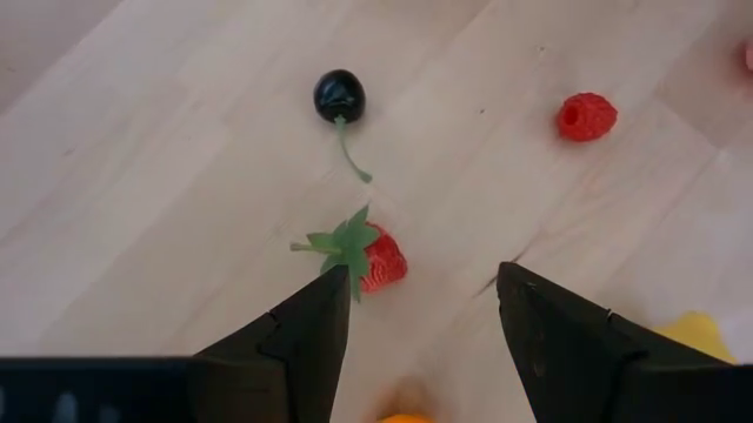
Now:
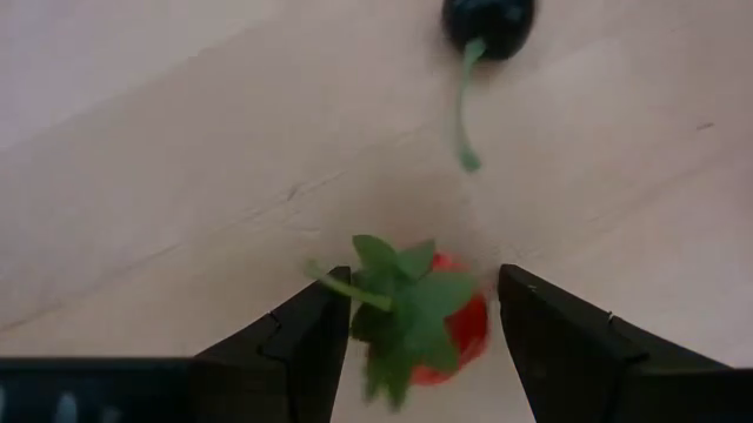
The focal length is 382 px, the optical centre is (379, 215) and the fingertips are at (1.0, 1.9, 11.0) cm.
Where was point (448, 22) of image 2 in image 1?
[321, 113]
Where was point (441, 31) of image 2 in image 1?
[321, 118]
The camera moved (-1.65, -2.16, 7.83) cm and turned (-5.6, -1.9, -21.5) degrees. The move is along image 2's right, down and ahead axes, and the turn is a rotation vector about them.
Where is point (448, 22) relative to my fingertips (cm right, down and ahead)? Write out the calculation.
In image 1: (321, 113)
Lens distortion: small
With the camera's turn undone = (321, 113) rotated by (5.6, 1.9, 21.5) degrees = (382, 61)
Parallax in x = 382 - 448 = -66 px
Pixels from centre = 382 - 379 = 3 px
Depth = (focal length · move right - pixels from centre · move ahead) / parallax = (382 · (-1.65) - 3 · 7.83) / (-66) = (-630.3 - 23.49) / (-66) = -653.79 / (-66) = 9.9 cm
Right of the camera = (x - centre x) · depth / focal length = (448 - 379) · 9.9 / 382 = 1.8 cm
Down from the camera = (y - centre y) · depth / focal length = (22 - 215) · 9.9 / 382 = -5.0 cm
From the fingertips = (right, down, depth) - fingertips = (1.8, -5.0, 9.9) - (1.0, 1.9, 11.0) = (0.8, -6.9, -1.1) cm
Between the fingers? no
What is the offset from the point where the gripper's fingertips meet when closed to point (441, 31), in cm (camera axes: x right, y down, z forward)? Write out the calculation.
In image 1: (321, 118)
Lens distortion: small
With the camera's turn undone = (321, 118) rotated by (5.6, 1.9, 21.5) degrees = (380, 66)
Parallax in x = 380 - 441 = -61 px
Pixels from centre = 380 - 379 = 1 px
Depth = (focal length · move right - pixels from centre · move ahead) / parallax = (382 · (-1.65) - 1 · 7.83) / (-61) = (-630.3 - 7.83) / (-61) = -638.13 / (-61) = 10.5 cm
Right of the camera = (x - centre x) · depth / focal length = (441 - 379) · 10.5 / 382 = 1.7 cm
Down from the camera = (y - centre y) · depth / focal length = (31 - 215) · 10.5 / 382 = -5.1 cm
From the fingertips = (right, down, depth) - fingertips = (1.7, -5.1, 10.5) - (1.0, 1.9, 11.0) = (0.7, -7.0, -0.5) cm
Between the fingers? no
